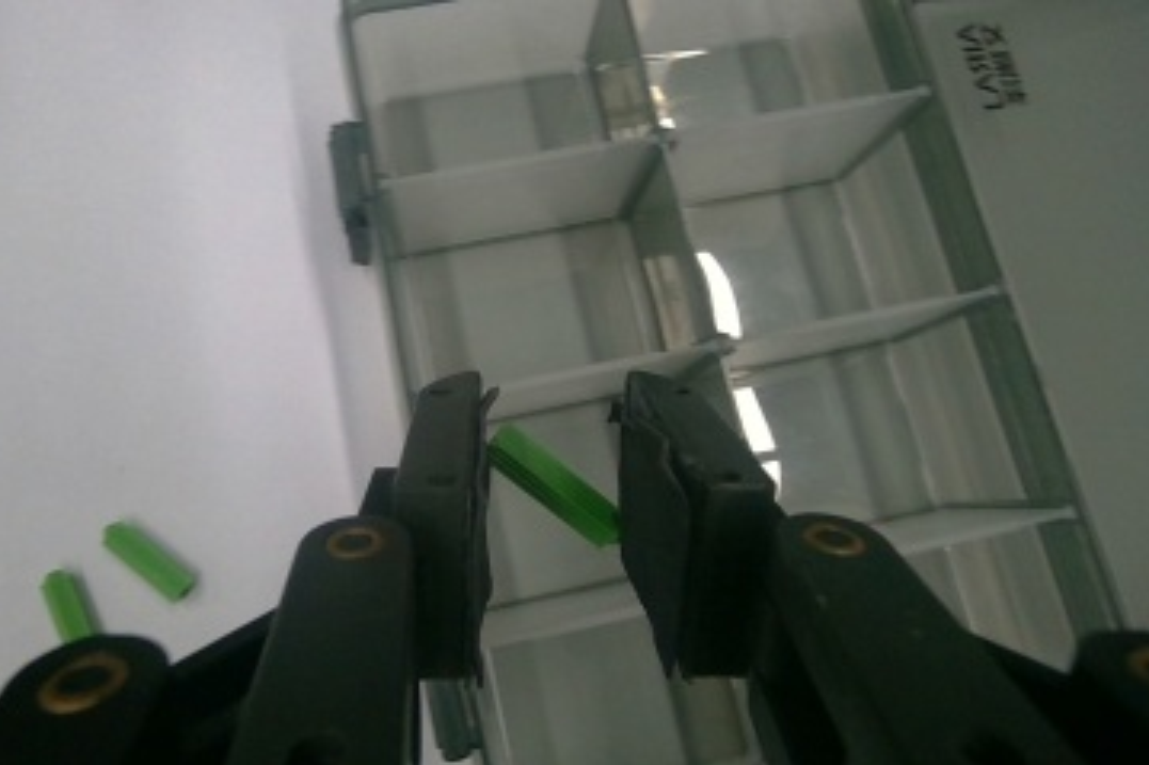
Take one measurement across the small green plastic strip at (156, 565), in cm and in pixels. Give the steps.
True span ~ 2.6 cm
Edge pixels: (108, 525), (188, 593)
Span in pixels = sqrt((188 - 108)**2 + (593 - 525)**2) = 105 px
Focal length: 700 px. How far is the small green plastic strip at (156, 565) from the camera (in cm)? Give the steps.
Depth = focal length * true span / span in pixels = 700 * 2.6 / 105 = 17.3 cm
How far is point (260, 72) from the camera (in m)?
0.20
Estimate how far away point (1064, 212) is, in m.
0.19
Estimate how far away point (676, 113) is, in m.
0.20
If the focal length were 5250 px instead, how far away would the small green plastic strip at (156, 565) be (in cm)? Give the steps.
Depth = focal length * true span / span in pixels = 5250 * 2.6 / 105 = 130.0 cm
